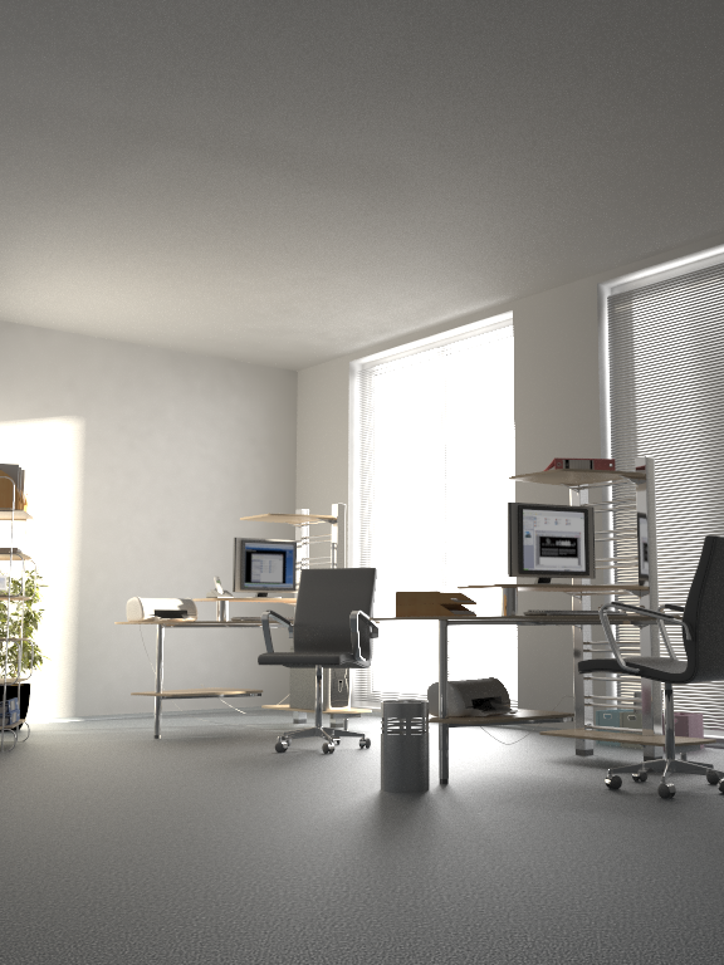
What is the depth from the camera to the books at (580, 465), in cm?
587.4
